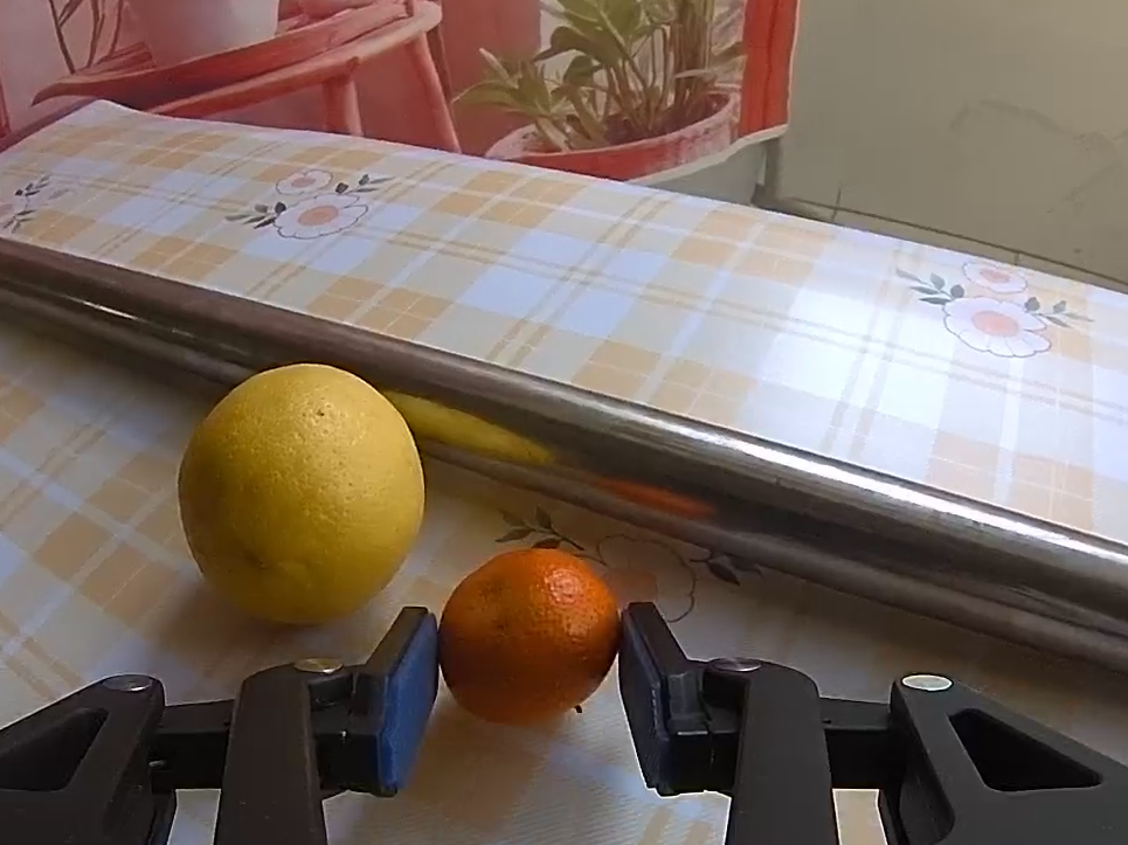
Would a ruler show the big yellow lemon at (303,494) as wider than 30 mm? Write 1 for yes and 0 for no.
Answer: 1
Please report the distance between the lens and the long steel tube at (686,471). I need it in millimeters. No need to be exact. Reply in plain English.
Answer: Looks like 190 mm.
So how far away from us is the big yellow lemon at (303,494) in this picture in millimeters? No need to be exact. Reply in plain English.
Answer: It's about 168 mm away.
What's the distance from my viewpoint to the small orange at (531,635) in millimeters? No need to be exact. Reply in plain English.
Answer: 132 mm, roughly.
I'd like to know the distance between the big yellow lemon at (303,494) and the small orange at (531,635). I need it in millimeters. No need to be exact. Reply in plain English.
Answer: Approximately 60 mm.
